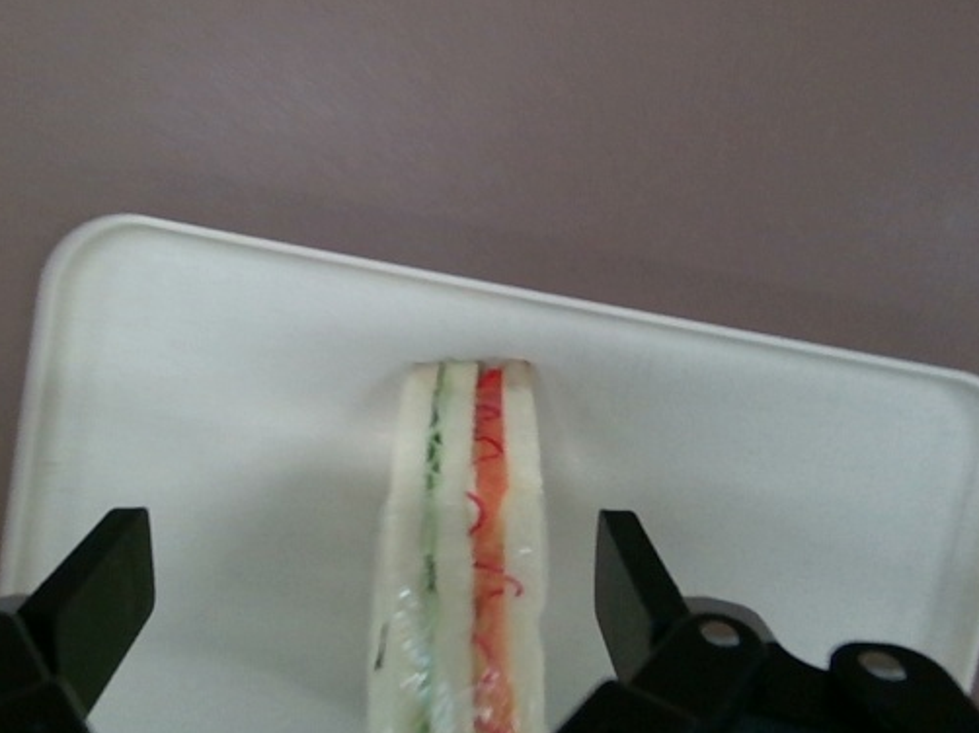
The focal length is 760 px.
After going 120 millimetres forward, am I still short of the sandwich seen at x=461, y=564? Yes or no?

no

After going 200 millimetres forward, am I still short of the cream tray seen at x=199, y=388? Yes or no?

no

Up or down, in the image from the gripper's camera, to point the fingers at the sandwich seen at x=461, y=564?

Move the hand down.

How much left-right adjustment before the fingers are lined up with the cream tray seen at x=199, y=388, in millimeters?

For the cream tray seen at x=199, y=388: 80 millimetres left.

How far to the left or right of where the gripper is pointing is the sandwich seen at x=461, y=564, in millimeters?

20 millimetres right.

